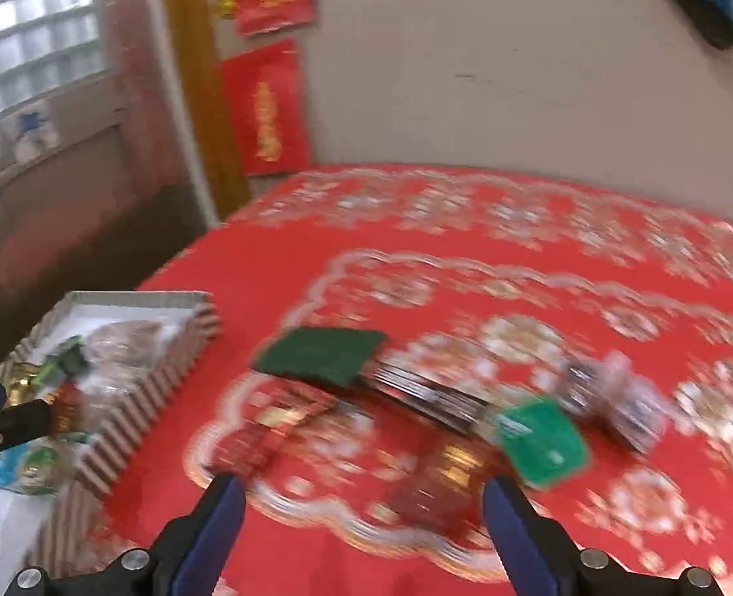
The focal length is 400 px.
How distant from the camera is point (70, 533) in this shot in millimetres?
163

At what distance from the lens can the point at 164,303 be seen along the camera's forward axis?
32.9cm

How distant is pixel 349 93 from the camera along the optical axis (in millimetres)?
639

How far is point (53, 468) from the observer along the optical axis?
19.4cm

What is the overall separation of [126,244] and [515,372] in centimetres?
64.9

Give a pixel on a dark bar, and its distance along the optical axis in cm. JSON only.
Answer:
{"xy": [428, 403], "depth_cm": 20.3}

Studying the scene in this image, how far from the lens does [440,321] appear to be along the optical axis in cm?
30.9

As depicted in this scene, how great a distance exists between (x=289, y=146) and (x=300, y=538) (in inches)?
26.72

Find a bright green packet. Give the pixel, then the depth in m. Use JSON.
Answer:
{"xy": [543, 441], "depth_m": 0.191}

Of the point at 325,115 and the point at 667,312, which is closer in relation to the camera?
the point at 667,312

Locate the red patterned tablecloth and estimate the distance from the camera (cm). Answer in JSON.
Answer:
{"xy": [613, 249], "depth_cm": 38.5}

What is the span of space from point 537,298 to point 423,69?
451 millimetres

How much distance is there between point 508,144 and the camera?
589 mm

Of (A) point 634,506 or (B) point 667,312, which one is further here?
(B) point 667,312

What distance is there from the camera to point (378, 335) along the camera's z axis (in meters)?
0.26

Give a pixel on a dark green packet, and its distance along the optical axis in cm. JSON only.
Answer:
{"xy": [319, 353], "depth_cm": 26.6}

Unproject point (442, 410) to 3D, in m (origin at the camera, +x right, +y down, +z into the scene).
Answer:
(0.039, 0.056, 0.196)

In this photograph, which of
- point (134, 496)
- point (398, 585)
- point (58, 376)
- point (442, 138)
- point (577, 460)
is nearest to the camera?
point (398, 585)

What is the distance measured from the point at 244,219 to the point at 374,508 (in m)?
0.45

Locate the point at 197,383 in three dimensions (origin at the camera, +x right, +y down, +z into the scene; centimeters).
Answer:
(-12.9, 6.1, 28.1)

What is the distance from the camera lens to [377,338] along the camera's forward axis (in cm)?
26.0
